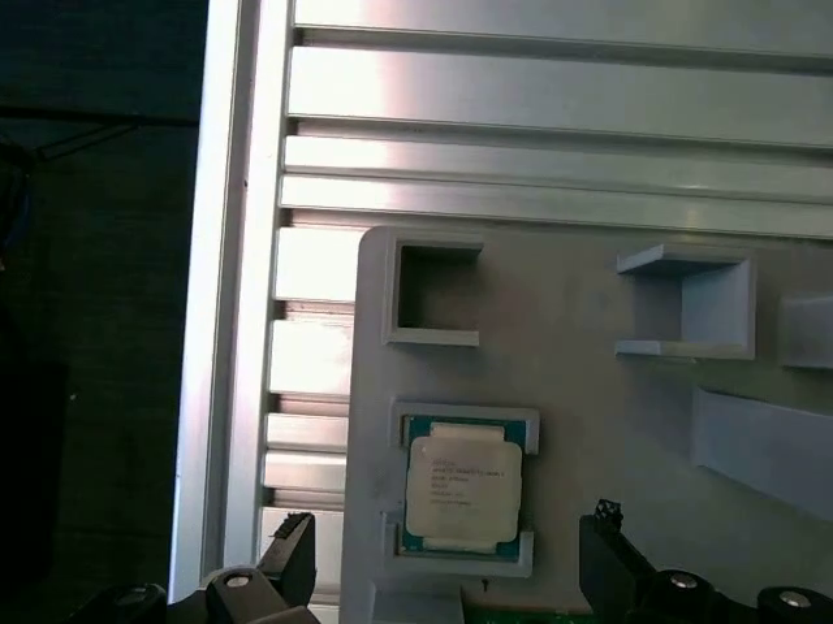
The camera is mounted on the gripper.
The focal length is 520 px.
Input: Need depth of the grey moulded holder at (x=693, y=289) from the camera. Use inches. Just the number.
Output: 8.0
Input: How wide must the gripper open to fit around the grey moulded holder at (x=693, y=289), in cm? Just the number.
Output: 4.7
